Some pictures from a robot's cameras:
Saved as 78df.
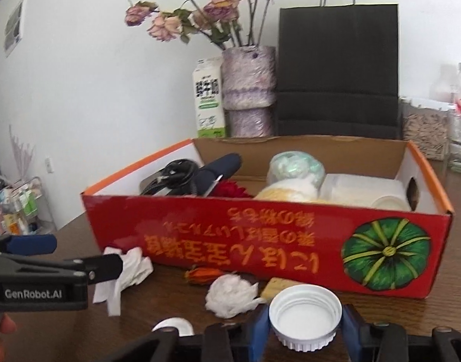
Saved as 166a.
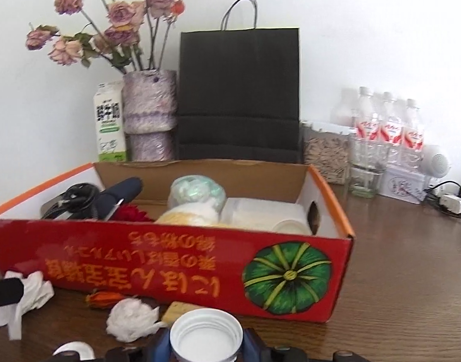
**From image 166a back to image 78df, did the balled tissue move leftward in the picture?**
No

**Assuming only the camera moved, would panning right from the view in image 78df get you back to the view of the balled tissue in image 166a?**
Yes

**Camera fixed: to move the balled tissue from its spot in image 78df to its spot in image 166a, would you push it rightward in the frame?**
No

